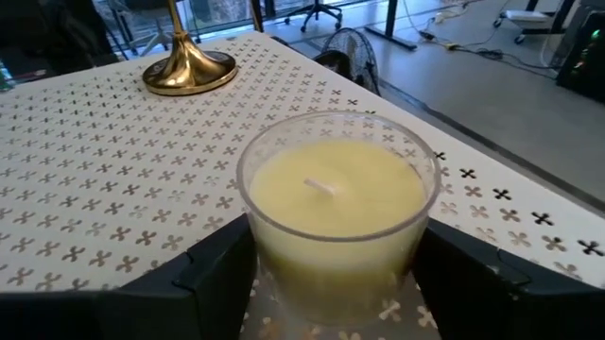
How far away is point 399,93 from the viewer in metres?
2.27

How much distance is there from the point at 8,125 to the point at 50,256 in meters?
0.12

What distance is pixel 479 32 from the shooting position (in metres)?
3.15

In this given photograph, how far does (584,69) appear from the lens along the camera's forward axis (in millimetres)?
2114

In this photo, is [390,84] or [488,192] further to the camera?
[390,84]

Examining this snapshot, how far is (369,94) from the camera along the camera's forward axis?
0.625 feet

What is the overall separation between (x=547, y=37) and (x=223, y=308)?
3805 millimetres

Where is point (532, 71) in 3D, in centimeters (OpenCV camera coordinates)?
(182.5, -80.8, 246.1)

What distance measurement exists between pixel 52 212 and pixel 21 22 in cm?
43.7

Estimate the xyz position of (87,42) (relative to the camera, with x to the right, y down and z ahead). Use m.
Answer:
(-0.339, -0.196, 0.464)

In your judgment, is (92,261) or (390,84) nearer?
(92,261)

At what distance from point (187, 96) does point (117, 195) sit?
0.294 feet

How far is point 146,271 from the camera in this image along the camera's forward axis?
104 mm

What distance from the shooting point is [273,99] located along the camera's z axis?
0.632 feet

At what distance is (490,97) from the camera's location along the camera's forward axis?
217.6 cm

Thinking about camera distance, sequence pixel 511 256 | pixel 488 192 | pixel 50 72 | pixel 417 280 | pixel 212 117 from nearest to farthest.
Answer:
pixel 511 256, pixel 417 280, pixel 488 192, pixel 212 117, pixel 50 72

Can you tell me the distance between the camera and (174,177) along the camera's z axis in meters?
0.14

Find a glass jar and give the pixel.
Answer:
[333,204]
